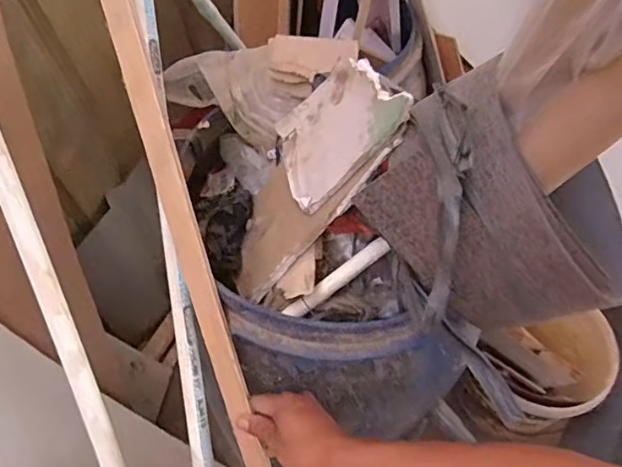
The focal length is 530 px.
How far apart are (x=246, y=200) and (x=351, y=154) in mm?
180

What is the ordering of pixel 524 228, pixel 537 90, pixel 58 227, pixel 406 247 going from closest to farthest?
pixel 537 90
pixel 524 228
pixel 406 247
pixel 58 227

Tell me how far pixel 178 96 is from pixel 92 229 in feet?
1.842

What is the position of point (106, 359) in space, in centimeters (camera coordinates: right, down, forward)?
(-42.4, 25.9, 111.8)

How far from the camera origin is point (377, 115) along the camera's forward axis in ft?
1.928

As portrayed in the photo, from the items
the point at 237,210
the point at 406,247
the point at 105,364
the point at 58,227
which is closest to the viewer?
the point at 406,247

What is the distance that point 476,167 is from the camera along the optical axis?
50.1 centimetres

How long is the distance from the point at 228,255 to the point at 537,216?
1.248ft

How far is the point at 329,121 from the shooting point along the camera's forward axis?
25.89 inches

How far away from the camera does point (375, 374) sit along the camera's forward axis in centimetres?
61.8

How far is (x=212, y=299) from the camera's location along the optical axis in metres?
0.575

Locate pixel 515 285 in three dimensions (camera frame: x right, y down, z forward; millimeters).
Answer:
(202, 51, 528)

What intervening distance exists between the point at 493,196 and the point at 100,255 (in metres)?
1.069

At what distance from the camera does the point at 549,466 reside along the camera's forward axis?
0.432 m

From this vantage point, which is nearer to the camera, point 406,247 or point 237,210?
point 406,247

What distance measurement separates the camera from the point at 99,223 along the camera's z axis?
128.6 centimetres

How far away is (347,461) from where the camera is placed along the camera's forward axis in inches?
21.50

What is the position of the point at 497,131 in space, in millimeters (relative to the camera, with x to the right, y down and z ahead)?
(172, -94, 486)

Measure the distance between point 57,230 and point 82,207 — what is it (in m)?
0.257

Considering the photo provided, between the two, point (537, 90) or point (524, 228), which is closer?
point (537, 90)

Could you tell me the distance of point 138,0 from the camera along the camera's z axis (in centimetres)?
60.8

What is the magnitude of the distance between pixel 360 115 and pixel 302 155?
9.5 centimetres

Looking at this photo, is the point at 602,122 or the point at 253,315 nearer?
the point at 602,122
